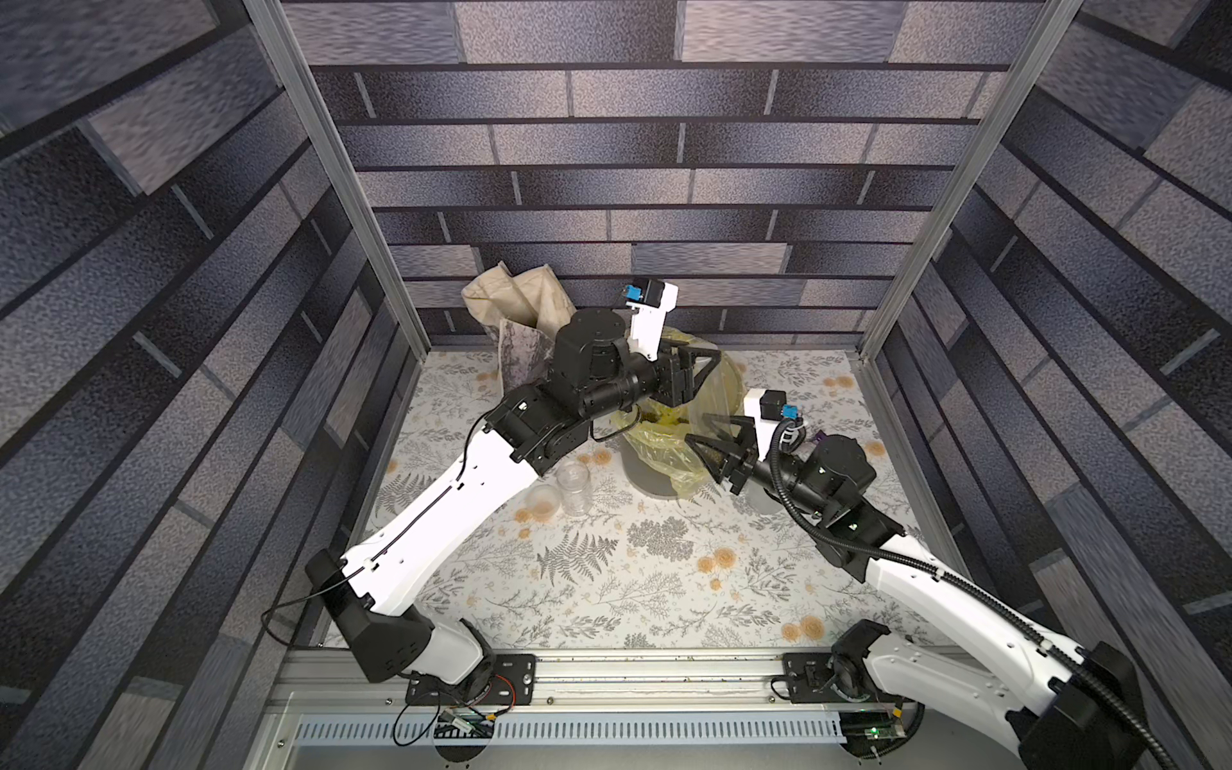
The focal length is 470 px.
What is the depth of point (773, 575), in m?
0.864
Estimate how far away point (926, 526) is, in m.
0.943
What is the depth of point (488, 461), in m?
0.443
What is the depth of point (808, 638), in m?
0.796
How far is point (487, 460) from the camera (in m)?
0.444
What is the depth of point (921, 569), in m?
0.509
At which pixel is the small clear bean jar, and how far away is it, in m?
(577, 497), 0.939 m
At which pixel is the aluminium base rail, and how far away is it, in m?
(858, 669), 0.655 m
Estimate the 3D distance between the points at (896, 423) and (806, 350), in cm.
27.9
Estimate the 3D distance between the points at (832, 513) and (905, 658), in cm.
22.2
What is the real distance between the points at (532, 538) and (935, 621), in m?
0.661
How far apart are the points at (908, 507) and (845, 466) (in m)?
0.548
